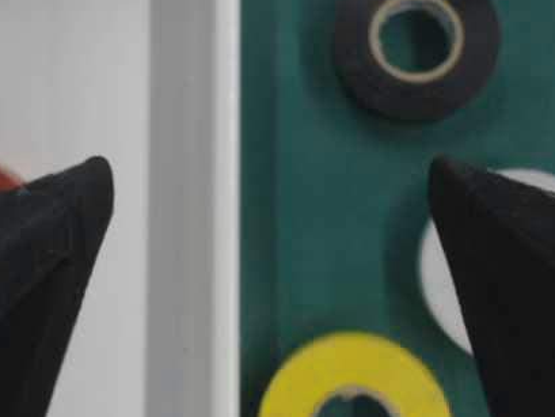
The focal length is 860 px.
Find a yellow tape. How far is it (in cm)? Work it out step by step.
Pixel: (343, 363)
Edges: (269, 386), (438, 386)
Apparent size = 438 - 269 = 169 px
Physical size ≈ 6.6 cm
Distance from the camera = focal length * physical size / apparent size = 860 * 6.6 / 169 = 33.6 cm
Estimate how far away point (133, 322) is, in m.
0.361
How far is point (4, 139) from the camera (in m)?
0.373
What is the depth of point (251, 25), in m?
0.375
